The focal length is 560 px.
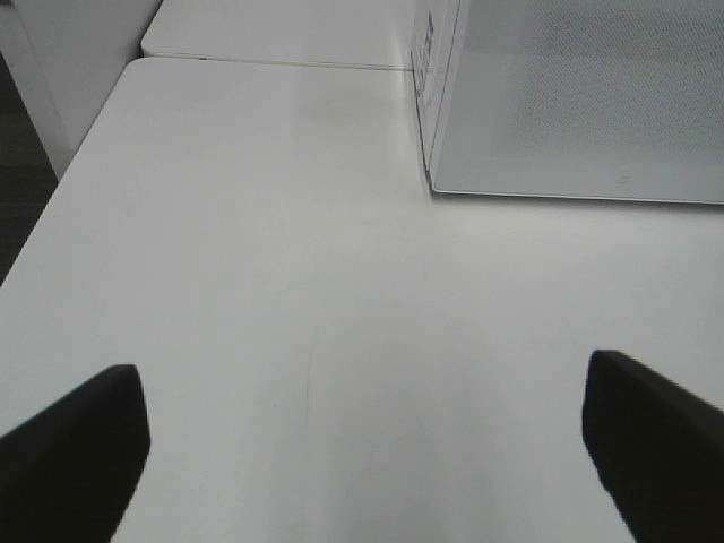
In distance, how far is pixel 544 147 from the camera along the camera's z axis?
1.549 ft

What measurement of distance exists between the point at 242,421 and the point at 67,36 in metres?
0.393

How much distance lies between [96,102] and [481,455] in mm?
503

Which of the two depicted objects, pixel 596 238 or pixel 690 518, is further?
pixel 596 238

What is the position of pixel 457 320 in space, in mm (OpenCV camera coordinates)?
(75, 57, 428)

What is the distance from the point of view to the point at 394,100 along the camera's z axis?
0.627 m

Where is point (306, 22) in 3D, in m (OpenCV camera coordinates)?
(-0.071, -0.296, 0.741)

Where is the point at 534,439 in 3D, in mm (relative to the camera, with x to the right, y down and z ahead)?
(114, 126, 367)

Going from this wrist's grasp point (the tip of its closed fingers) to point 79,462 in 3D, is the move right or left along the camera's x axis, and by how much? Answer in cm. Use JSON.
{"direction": "left", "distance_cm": 4.7}

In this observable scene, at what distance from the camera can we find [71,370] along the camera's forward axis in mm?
383

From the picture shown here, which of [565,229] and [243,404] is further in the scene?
[565,229]

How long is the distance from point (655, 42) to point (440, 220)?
0.210 m

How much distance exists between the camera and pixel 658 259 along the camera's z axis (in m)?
0.482

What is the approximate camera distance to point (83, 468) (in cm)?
9.6

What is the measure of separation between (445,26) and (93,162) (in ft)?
1.128

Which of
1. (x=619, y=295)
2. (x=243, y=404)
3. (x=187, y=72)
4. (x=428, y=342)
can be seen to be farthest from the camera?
(x=187, y=72)

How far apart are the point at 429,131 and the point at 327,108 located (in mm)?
149

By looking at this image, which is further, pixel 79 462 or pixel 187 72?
pixel 187 72

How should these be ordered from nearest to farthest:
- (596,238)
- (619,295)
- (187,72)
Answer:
(619,295) < (596,238) < (187,72)

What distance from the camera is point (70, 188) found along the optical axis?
0.505 meters

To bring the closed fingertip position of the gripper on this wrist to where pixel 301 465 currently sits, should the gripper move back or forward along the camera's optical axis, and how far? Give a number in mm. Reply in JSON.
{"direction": "forward", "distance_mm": 226}

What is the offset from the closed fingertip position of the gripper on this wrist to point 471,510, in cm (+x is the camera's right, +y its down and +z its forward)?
(6.6, 12.5, 21.3)

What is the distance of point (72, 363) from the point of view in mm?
386

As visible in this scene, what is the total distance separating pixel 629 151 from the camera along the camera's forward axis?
0.479 meters

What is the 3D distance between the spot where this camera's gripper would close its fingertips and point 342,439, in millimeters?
256

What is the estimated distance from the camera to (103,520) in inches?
4.02

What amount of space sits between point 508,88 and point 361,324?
0.697 feet
